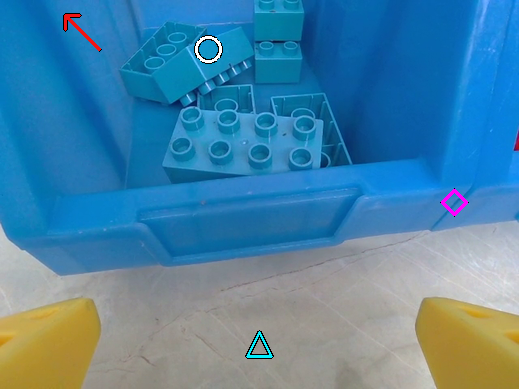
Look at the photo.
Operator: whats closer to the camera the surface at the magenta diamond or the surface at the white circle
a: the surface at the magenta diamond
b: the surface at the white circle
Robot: a: the surface at the magenta diamond
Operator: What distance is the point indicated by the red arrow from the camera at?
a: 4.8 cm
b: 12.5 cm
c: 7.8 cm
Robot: b: 12.5 cm
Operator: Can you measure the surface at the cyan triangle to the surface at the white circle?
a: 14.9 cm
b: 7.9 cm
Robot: a: 14.9 cm
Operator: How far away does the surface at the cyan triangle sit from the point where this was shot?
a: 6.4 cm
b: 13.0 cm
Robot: b: 13.0 cm
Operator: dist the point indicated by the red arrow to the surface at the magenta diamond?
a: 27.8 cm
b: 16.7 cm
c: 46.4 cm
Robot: b: 16.7 cm
